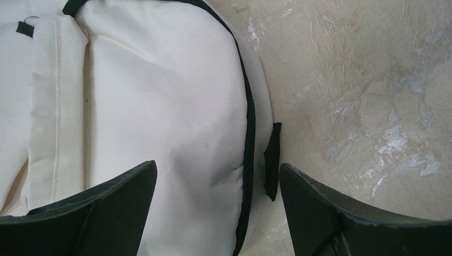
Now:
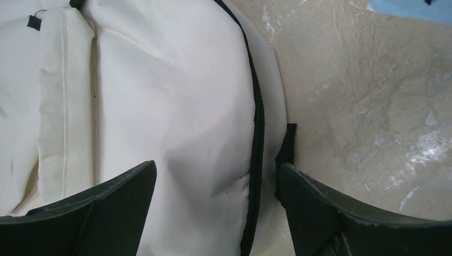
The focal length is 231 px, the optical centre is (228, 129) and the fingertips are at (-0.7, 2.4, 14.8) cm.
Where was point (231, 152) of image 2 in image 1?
[226, 145]
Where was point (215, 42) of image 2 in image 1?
[209, 48]
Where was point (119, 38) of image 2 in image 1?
[113, 44]
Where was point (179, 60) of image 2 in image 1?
[175, 64]
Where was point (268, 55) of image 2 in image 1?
[255, 61]
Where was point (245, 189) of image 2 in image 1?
[239, 180]
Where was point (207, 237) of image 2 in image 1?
[206, 226]
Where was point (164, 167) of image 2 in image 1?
[161, 163]
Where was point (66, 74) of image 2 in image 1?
[60, 78]
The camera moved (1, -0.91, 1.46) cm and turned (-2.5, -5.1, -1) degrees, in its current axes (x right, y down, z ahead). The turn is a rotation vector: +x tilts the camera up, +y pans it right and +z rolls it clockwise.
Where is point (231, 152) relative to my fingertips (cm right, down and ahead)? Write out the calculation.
Match in image 1: (226, 145)
Lens distortion: small
Corrected for the turn = (226, 145) rotated by (2.5, 5.1, 1) degrees = (246, 135)
Disparity in y = 135 - 152 = -17 px
Pixels from centre = 135 - 129 = 6 px
Depth = (focal length · move down - pixels from centre · move ahead) / disparity = (231 · (-0.91) - 6 · 1.46) / (-17) = (-210.21 - 8.76) / (-17) = -218.97 / (-17) = 12.9 cm
Right of the camera = (x - centre x) · depth / focal length = (231 - 228) · 12.9 / 231 = 0.2 cm
Down from the camera = (y - centre y) · depth / focal length = (152 - 129) · 12.9 / 231 = 1.3 cm
From the fingertips = (right, down, depth) - fingertips = (0.2, 1.3, 12.9) - (-0.7, 2.4, 14.8) = (0.9, -1.1, -1.9) cm
Would the fingertips close on that exact spot? no
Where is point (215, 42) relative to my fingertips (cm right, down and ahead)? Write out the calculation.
Match in image 1: (209, 48)
Lens distortion: small
Corrected for the turn = (209, 48) rotated by (2.5, 5.1, 1) degrees = (231, 37)
Disparity in x = 231 - 215 = 16 px
Pixels from centre = 231 - 228 = 3 px
Depth = (focal length · move right - pixels from centre · move ahead) / disparity = (231 · 1 - 3 · 1.46) / 16 = (231 - 4.38) / 16 = 226.62 / 16 = 14.2 cm
Right of the camera = (x - centre x) · depth / focal length = (215 - 228) · 14.2 / 231 = -0.8 cm
Down from the camera = (y - centre y) · depth / focal length = (42 - 129) · 14.2 / 231 = -5.3 cm
From the fingertips = (right, down, depth) - fingertips = (-0.8, -5.3, 14.2) - (-0.7, 2.4, 14.8) = (-0.1, -7.7, -0.6) cm
Would the fingertips close on that exact spot? no
